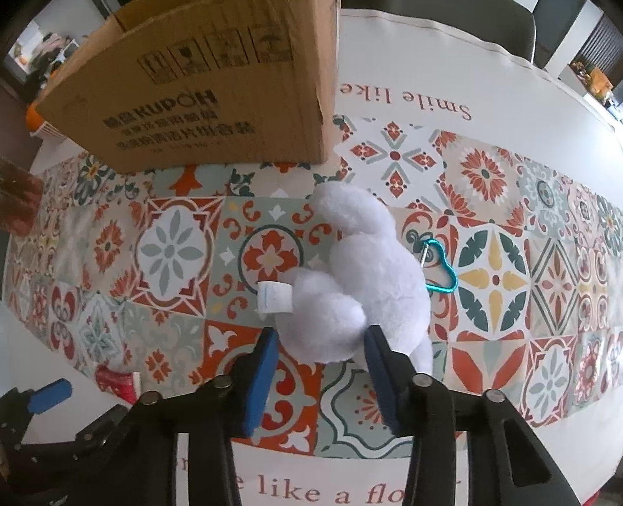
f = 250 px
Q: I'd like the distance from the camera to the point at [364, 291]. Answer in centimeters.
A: 12.1 cm
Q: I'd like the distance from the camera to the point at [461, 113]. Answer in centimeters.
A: 20.6 cm
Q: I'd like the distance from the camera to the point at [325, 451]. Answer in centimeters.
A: 14.8 cm
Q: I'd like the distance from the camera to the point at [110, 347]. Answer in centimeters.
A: 17.9 cm
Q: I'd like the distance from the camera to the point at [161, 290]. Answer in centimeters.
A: 18.6 cm
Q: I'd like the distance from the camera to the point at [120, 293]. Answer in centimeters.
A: 18.9 cm
